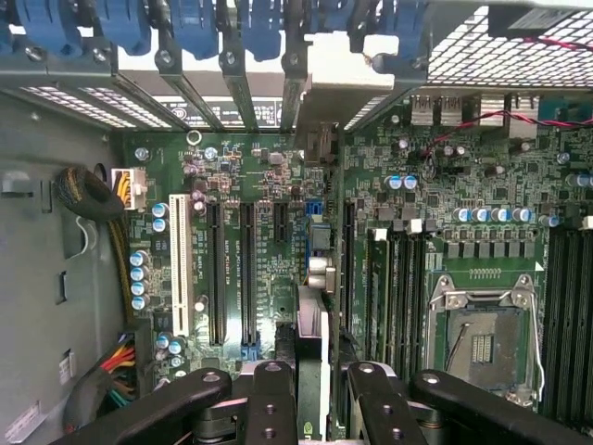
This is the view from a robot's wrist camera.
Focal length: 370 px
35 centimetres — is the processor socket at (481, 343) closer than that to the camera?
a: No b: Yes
b
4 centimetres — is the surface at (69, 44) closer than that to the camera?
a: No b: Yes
a
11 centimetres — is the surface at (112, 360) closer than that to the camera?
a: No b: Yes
a
